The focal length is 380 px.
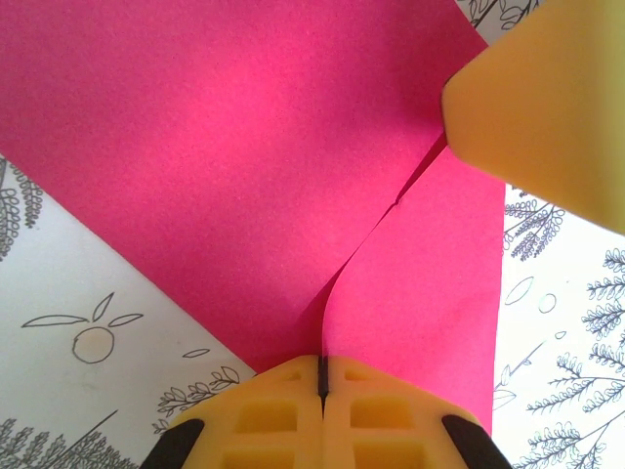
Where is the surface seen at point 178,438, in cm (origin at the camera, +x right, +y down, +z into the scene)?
(-2.1, 3.1, 5.8)

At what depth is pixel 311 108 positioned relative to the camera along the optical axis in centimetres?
8.6

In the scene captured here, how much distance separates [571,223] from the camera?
0.109 meters

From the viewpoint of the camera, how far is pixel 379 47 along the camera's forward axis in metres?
0.088

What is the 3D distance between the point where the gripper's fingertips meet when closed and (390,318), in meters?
0.022

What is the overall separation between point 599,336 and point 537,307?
1.07 inches

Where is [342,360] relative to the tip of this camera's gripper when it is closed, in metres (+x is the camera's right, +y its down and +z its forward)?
(0.004, -0.006, -0.007)

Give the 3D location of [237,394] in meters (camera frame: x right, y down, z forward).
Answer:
(-0.015, 0.030, 0.071)

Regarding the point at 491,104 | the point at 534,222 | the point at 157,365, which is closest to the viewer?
the point at 491,104

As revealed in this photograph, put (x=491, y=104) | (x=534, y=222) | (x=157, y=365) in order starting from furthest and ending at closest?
(x=534, y=222), (x=157, y=365), (x=491, y=104)

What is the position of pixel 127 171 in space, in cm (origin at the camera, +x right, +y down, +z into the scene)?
(-3.9, -1.3, 7.9)

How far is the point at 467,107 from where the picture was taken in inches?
2.78

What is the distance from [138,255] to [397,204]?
61 millimetres

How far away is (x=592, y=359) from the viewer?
11.8cm

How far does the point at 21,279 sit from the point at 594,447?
0.555ft

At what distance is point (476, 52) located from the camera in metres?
0.094

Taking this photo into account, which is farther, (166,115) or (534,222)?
(534,222)

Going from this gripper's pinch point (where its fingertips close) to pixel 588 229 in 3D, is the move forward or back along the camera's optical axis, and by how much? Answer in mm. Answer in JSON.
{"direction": "forward", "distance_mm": 18}

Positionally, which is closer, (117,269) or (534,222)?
(117,269)

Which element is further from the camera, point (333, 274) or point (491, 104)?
point (333, 274)

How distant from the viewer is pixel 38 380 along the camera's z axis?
80mm

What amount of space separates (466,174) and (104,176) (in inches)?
3.32

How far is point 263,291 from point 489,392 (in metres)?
0.073

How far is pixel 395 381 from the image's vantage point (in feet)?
0.248

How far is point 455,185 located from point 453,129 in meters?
0.021

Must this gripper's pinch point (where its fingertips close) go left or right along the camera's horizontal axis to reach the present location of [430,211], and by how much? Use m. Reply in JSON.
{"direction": "right", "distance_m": 0.027}

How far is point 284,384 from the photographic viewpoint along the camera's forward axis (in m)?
0.075
